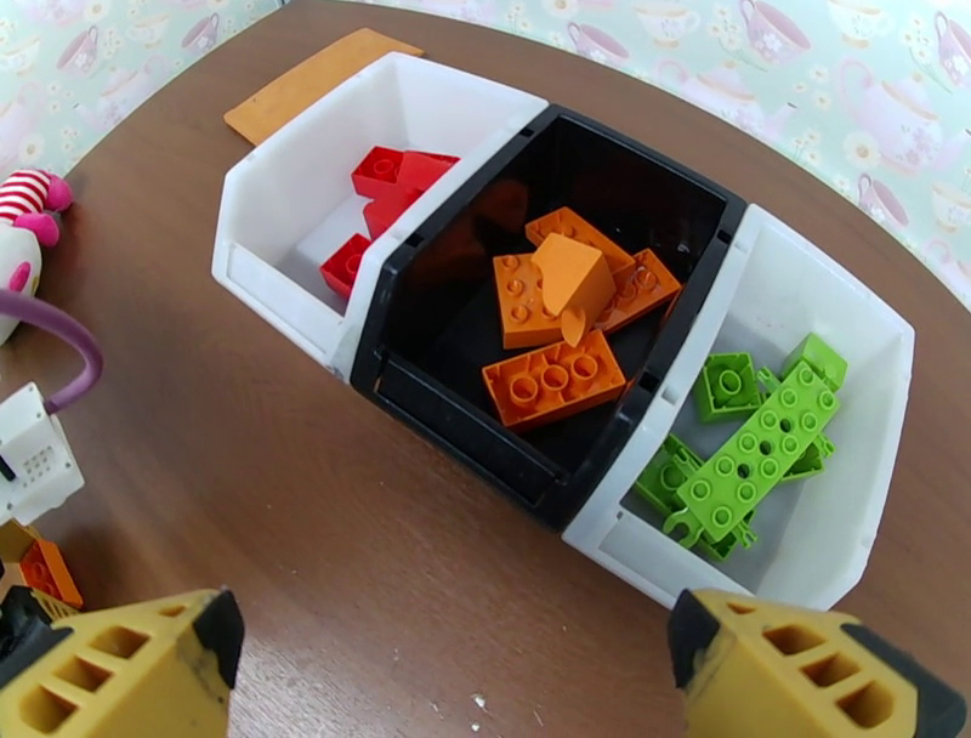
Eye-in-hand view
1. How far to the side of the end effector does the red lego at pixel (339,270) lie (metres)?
Looks like 0.075m left.
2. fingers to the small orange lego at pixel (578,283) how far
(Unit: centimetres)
It measures 16.6cm.
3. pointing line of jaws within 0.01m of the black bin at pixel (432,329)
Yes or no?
no
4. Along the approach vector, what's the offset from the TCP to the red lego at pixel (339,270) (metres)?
Around 0.217m to go.
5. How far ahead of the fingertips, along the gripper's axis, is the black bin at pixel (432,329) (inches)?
Roughly 7.4in ahead of the tips.
